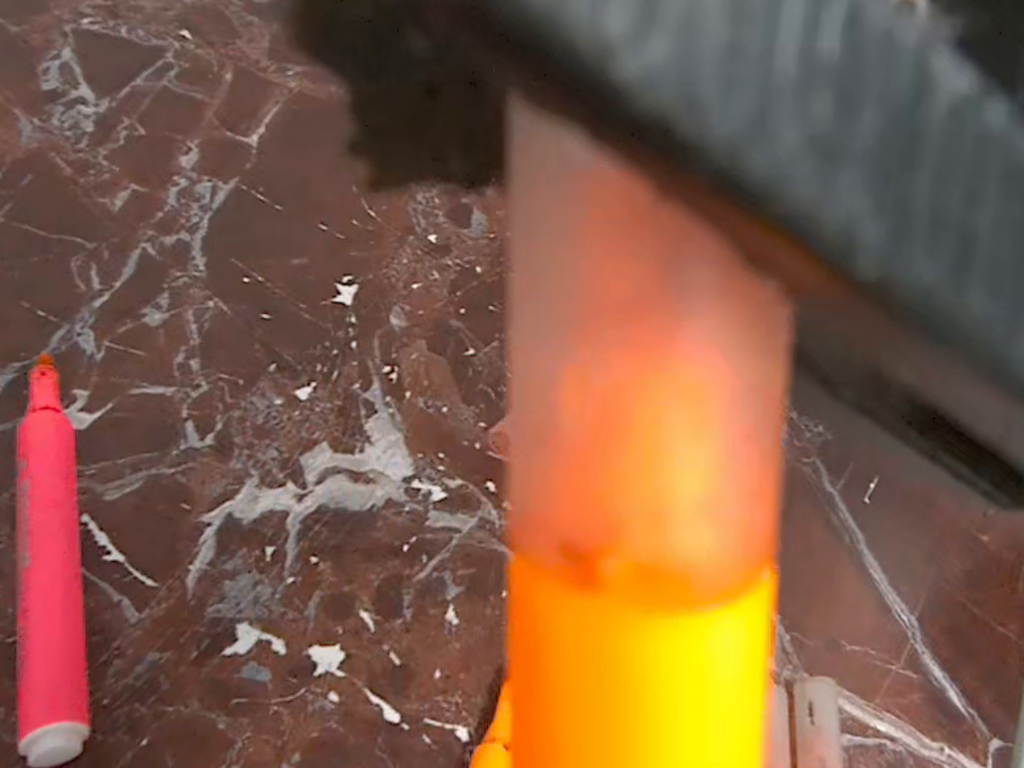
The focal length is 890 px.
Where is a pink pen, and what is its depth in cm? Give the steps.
Pixel: (46, 442)
Opposite edges: (50, 358), (55, 765)
Span in the image = √((55 - 50)² + (765 - 358)²) = 407 px
Actual span ≈ 12.0 cm
Depth = focal length × actual span / span in the image = 890 × 12.0 / 407 = 26.2 cm
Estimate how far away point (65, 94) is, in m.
0.376
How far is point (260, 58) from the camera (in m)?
0.434
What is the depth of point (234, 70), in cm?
42.2
